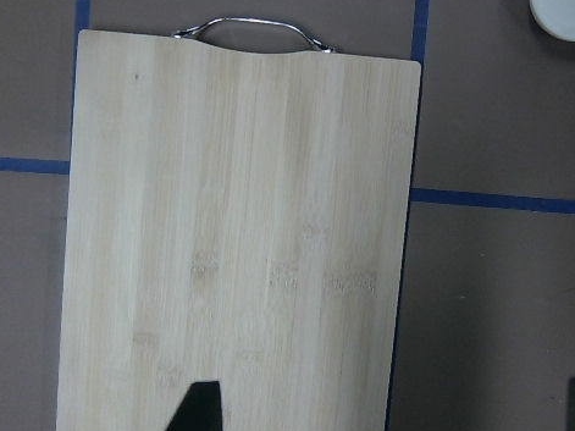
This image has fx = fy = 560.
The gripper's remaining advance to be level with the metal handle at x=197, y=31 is 25.3 cm.
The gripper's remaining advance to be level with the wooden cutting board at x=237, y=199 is 24.5 cm.
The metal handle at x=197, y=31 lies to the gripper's left.
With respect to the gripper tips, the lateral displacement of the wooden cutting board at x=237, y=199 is 8.9 cm left.
